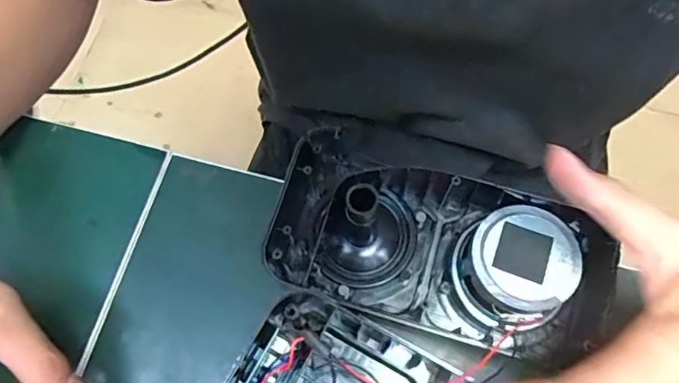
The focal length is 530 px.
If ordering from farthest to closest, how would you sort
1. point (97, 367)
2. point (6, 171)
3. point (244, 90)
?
point (244, 90)
point (6, 171)
point (97, 367)

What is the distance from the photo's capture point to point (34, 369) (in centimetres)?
24.6

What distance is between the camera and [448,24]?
33.1cm

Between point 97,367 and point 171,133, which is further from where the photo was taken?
point 171,133

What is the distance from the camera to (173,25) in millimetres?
519

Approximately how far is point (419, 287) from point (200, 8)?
1.175ft

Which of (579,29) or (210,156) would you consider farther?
(210,156)

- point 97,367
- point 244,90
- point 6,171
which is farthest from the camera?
point 244,90

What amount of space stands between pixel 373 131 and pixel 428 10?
5.78 inches

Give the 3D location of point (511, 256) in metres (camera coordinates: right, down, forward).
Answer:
(0.086, 0.033, 0.268)

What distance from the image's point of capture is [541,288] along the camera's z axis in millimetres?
262

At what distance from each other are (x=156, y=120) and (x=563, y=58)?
1.069 meters

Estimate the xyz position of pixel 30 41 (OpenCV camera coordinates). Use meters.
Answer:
(-0.190, -0.092, 0.326)

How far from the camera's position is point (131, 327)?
305 mm

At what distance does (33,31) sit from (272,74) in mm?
167

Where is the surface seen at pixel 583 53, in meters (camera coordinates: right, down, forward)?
(0.151, -0.086, 0.332)

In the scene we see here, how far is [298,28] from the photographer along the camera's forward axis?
0.380 meters

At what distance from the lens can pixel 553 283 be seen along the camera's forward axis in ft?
0.860

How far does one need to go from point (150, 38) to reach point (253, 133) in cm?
75.1

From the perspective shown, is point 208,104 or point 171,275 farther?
point 208,104

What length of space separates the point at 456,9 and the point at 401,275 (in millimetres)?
158

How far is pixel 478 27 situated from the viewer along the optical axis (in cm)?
32.5

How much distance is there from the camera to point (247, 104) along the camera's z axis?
125.2cm
